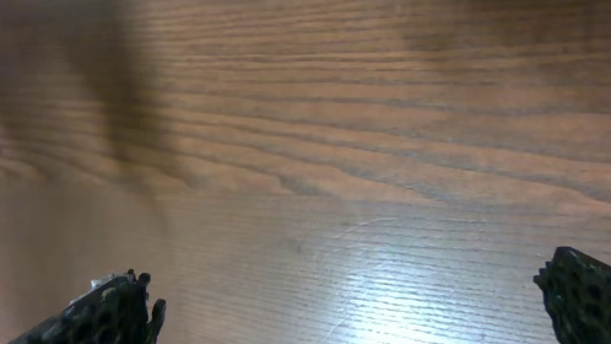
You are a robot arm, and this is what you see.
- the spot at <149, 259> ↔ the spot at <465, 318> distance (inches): 9.3
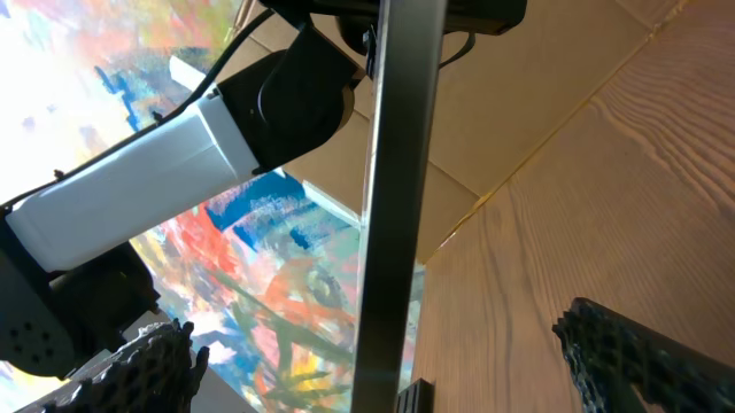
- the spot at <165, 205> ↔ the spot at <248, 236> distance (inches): 30.3
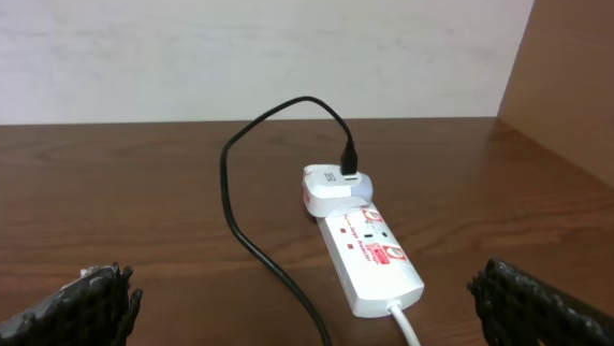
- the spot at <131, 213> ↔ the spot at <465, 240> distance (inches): 14.4
